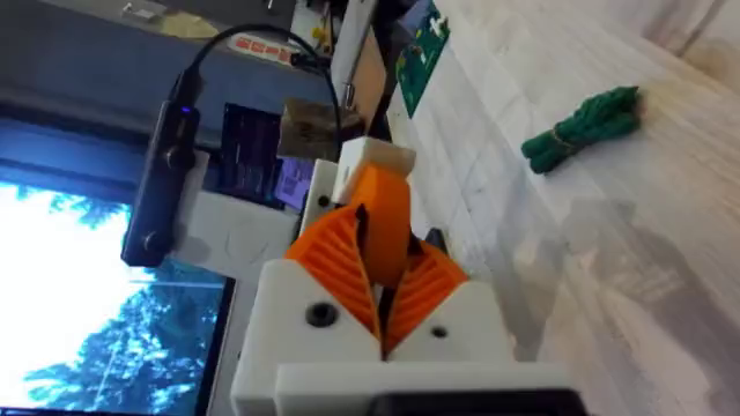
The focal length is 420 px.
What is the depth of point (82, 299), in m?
2.929
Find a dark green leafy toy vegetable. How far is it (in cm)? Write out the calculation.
Position in the image: (584, 127)
Endpoints: (523, 156), (639, 101)
Apparent size = √((639 − 523)² + (156 − 101)²) = 128 px
True size ≈ 9.2 cm
Distance = focal length × true size ÷ apparent size = 420 × 9.2 ÷ 128 = 30.2 cm
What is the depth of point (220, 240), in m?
0.311
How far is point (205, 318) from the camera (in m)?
3.162
